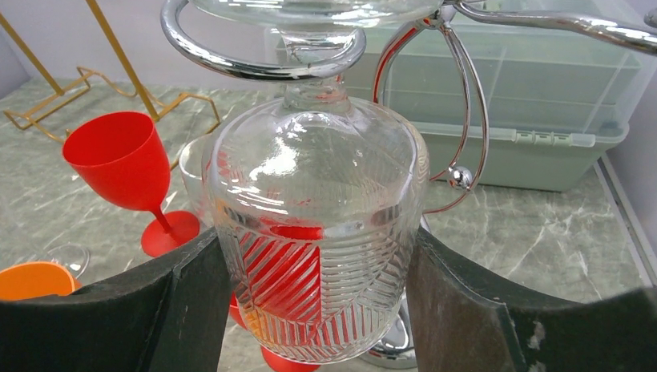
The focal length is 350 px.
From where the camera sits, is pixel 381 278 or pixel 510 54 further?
pixel 510 54

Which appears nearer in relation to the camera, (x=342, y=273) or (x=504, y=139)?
(x=342, y=273)

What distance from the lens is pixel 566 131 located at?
384mm

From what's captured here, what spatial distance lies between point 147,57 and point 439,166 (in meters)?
0.605

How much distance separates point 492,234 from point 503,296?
0.404m

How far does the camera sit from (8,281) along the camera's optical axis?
24.6 cm

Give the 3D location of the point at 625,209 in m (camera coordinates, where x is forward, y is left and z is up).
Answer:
(0.467, -0.409, -0.033)

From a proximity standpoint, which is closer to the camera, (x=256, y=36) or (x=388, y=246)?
(x=388, y=246)

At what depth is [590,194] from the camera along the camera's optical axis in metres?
0.466

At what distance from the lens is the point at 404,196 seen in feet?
0.324

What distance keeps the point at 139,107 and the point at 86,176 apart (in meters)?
0.404

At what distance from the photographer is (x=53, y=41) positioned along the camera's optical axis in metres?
0.719

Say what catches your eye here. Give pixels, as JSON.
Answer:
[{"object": "silver wire rack", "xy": [262, 66]}, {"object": "clear ribbed wine glass", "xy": [317, 234]}]

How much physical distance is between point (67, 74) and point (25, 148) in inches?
9.86

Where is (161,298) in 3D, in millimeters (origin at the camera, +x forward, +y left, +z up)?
(76, 37, -25)

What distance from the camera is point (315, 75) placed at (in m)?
0.088

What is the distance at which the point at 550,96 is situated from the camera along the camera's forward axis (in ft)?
1.196

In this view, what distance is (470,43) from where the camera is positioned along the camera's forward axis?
35.6cm
